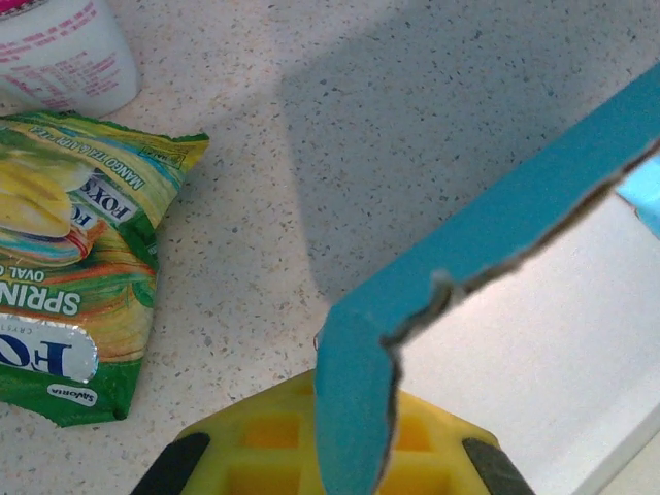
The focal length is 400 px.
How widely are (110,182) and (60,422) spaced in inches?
4.92

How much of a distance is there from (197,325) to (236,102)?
5.41 inches

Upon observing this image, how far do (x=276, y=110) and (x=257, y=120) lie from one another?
1.4cm

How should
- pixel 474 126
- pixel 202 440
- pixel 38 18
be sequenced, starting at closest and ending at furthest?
pixel 202 440 < pixel 38 18 < pixel 474 126

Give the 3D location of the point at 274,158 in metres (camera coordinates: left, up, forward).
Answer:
(0.033, 0.053, 0.240)

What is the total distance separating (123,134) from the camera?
8.26 inches

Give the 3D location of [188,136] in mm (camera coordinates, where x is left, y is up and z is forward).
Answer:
(75, 58, 212)

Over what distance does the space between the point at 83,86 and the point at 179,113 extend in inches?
2.06

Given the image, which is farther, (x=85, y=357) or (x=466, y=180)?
(x=466, y=180)

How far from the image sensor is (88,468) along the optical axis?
0.647 ft

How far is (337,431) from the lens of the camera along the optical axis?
0.209 ft

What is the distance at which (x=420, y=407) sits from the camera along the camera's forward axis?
7.2 cm

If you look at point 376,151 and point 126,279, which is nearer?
point 126,279

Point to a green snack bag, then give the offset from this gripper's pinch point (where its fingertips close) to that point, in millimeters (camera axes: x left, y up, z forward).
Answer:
(72, 258), offset (124, 29, 97)

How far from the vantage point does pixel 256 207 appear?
0.232 m

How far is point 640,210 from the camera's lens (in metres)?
0.224

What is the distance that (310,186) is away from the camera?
0.773 feet

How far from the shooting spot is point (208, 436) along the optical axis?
0.206ft
